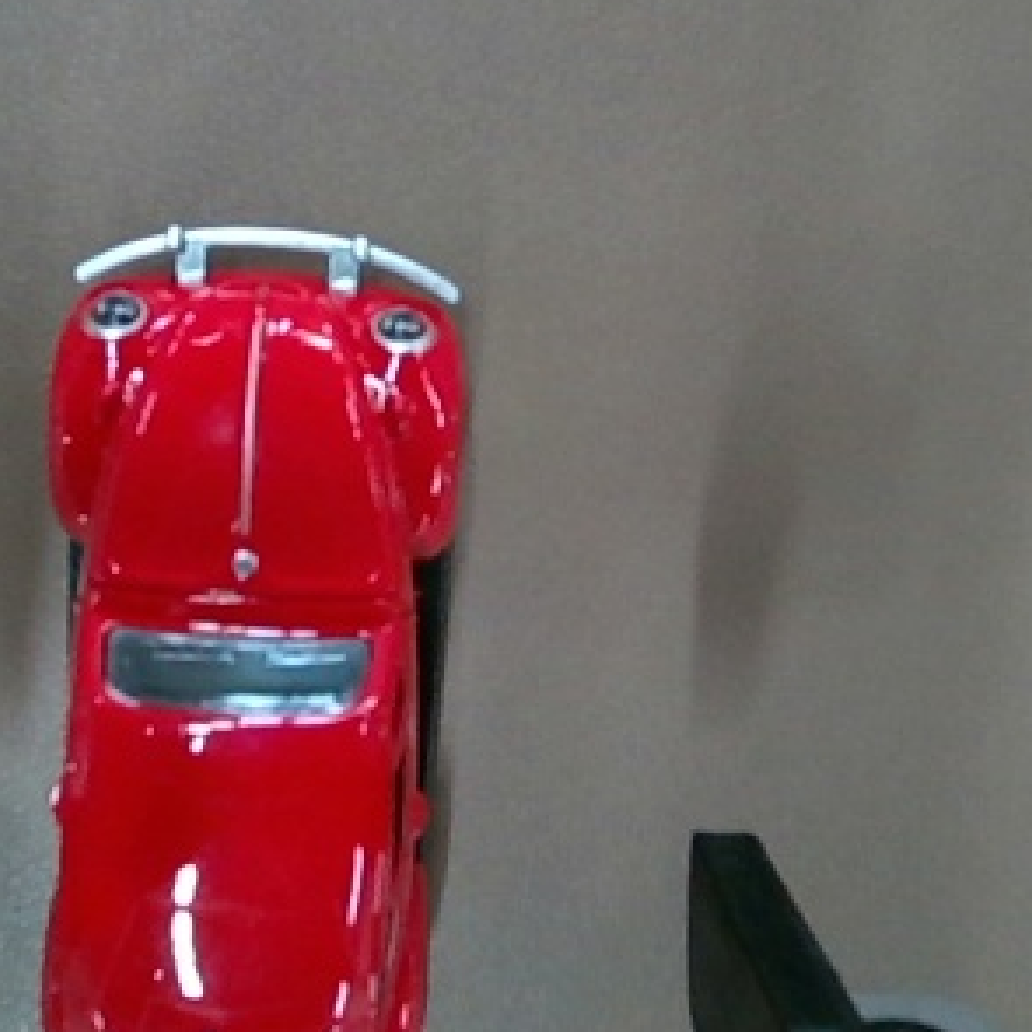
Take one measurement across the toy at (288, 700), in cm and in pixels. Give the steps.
Physical span ≈ 3.8 cm
Endpoints: (71, 691), (427, 707)
Apparent span = √((427 − 71)² + (707 − 691)²) = 356 px
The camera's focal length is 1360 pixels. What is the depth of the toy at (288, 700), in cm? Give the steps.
Depth = focal length × physical span ÷ apparent span = 1360 × 3.8 ÷ 356 = 14.5 cm
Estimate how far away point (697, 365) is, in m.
0.163
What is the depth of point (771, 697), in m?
0.170
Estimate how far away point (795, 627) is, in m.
0.169
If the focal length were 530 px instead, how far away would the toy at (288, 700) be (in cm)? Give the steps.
Depth = focal length × physical span ÷ apparent span = 530 × 3.8 ÷ 356 = 5.7 cm
